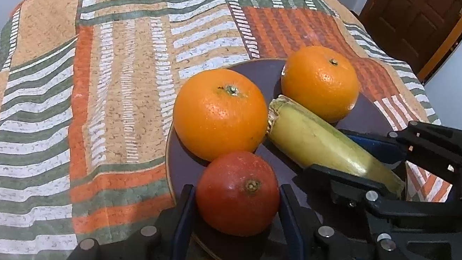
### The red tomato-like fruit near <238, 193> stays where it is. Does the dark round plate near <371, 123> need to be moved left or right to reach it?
Left.

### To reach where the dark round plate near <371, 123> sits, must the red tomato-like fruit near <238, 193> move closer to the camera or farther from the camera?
Farther.

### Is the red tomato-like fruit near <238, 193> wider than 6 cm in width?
No.

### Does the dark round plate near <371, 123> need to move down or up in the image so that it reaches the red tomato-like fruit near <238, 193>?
Down.

